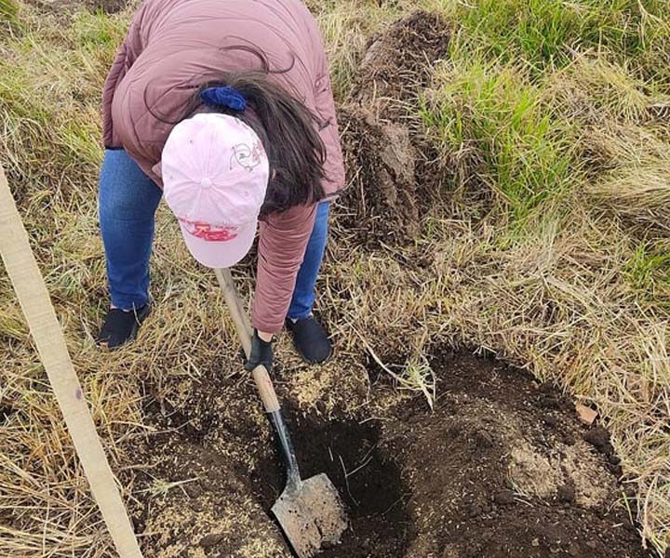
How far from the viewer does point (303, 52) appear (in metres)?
1.53

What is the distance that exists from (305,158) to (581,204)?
5.08ft

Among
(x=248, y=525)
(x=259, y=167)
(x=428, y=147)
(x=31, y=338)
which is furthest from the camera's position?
(x=428, y=147)

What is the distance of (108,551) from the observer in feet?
5.50

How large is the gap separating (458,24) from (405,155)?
36.7 inches

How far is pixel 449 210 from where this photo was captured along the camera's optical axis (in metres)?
2.55

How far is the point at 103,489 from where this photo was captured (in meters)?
1.27

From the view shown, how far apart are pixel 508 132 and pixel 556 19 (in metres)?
0.74

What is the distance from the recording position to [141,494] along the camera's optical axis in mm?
1818

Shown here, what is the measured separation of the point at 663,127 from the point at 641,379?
3.85ft

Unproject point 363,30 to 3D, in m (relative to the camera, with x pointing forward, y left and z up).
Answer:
(3.14, -0.13, 1.17)

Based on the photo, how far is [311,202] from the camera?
58.4 inches

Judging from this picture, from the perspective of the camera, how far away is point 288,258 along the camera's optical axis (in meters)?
1.67

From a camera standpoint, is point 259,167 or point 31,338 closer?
point 259,167

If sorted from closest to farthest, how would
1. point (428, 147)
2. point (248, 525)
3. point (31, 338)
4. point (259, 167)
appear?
point (259, 167) < point (248, 525) < point (31, 338) < point (428, 147)

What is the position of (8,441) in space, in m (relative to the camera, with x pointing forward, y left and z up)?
(1.85, 0.90, -0.45)

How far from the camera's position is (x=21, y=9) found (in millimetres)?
3398

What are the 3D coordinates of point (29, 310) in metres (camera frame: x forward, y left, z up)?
(1.06, 0.48, -0.05)

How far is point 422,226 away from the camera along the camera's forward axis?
8.25ft

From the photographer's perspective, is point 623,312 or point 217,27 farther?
point 623,312

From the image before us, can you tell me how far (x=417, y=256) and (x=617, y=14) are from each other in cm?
152

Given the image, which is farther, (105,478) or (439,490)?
(439,490)

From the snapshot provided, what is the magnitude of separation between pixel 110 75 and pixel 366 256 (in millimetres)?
1085
